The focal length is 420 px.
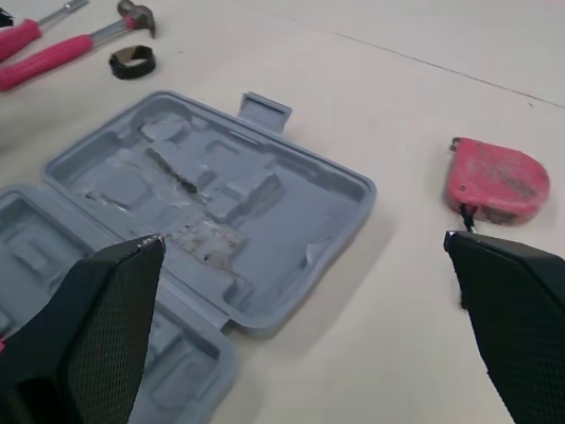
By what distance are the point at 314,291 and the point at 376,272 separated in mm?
37

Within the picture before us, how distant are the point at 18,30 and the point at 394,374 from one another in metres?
0.479

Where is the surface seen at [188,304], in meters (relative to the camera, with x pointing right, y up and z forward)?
(-0.047, -0.046, 0.209)

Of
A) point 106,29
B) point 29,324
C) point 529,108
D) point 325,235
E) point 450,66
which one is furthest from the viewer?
point 106,29

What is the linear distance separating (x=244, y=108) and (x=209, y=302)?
15.0 centimetres

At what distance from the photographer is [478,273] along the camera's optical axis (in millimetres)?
90

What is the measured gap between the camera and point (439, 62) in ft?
1.267

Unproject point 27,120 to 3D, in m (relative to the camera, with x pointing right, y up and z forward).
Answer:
(-0.219, 0.078, 0.348)

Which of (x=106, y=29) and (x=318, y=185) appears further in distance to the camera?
(x=106, y=29)

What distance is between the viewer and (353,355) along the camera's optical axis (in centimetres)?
20.8

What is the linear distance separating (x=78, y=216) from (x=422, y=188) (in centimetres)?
22.1

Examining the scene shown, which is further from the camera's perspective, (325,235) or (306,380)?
(325,235)

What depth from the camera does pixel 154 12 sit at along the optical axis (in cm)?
48.1

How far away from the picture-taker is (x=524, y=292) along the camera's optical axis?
2.94 inches

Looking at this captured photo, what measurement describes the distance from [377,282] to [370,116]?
15.4 cm

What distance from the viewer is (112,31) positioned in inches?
17.06

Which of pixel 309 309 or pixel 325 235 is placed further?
pixel 325 235

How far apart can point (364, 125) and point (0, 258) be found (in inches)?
10.44

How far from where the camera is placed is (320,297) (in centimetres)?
22.9

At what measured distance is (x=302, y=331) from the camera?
0.217 meters

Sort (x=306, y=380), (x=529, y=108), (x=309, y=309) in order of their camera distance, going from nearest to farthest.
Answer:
(x=306, y=380)
(x=309, y=309)
(x=529, y=108)

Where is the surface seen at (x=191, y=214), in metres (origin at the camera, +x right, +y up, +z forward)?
(-0.057, -0.001, 0.262)

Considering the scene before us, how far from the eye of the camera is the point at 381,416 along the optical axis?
0.624 feet
